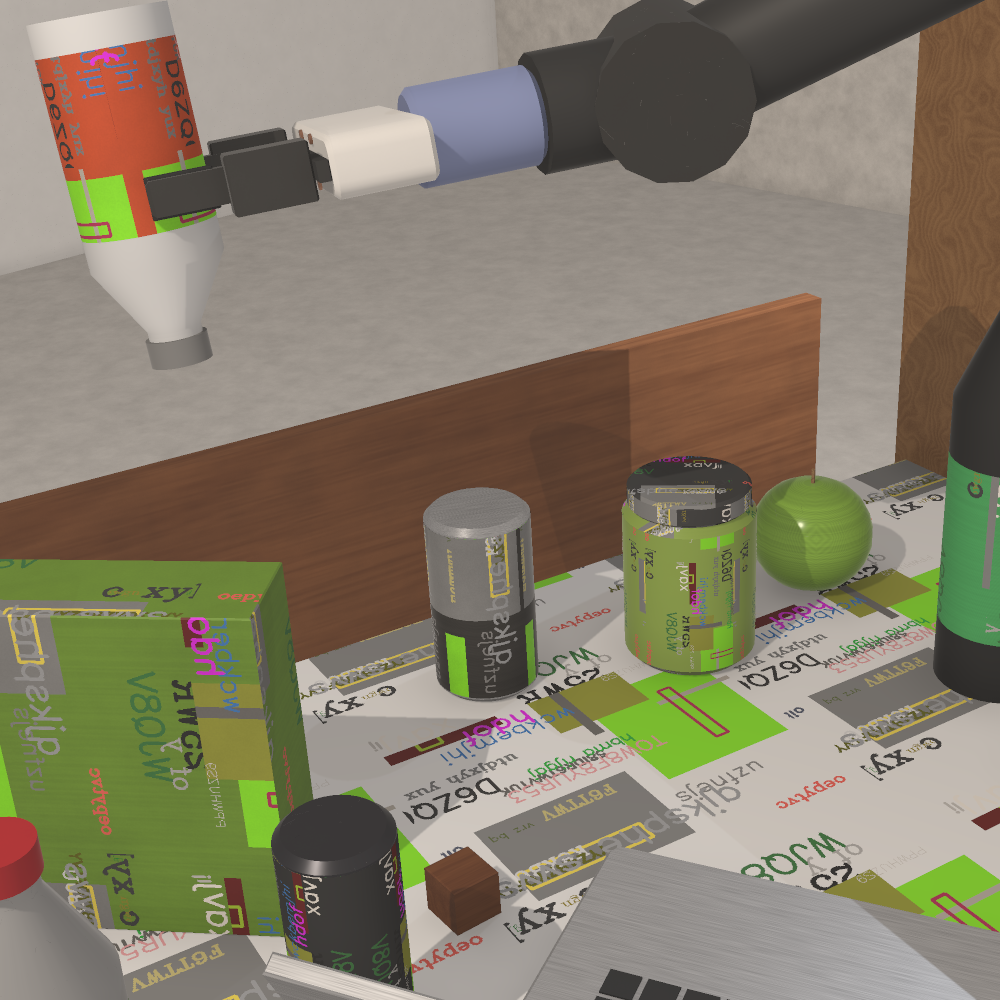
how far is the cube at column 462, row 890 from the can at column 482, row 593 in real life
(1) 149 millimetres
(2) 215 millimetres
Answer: 2
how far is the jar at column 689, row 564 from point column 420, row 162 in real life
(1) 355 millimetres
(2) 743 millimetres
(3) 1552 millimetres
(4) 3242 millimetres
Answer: 1
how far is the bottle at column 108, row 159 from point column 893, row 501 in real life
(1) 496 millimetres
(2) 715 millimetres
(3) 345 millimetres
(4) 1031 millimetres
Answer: 2
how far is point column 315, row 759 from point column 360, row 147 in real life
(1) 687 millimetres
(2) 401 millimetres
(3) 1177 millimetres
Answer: 2
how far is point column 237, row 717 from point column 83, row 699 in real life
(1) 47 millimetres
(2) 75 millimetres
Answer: 2
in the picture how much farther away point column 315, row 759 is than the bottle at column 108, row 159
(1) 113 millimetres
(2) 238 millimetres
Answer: 2
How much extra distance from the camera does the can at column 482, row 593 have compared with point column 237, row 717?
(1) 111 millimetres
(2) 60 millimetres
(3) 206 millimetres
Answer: 3
